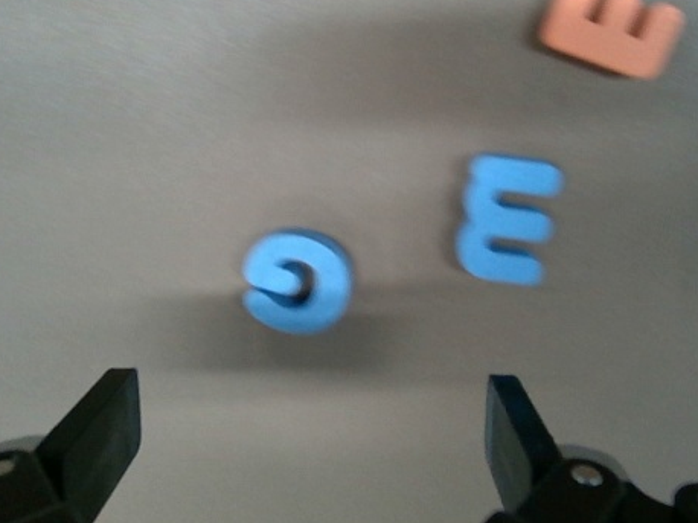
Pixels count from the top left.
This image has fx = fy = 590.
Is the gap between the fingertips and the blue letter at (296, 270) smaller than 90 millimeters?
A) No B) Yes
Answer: B) Yes
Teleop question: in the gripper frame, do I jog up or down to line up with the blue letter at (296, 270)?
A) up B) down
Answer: A) up
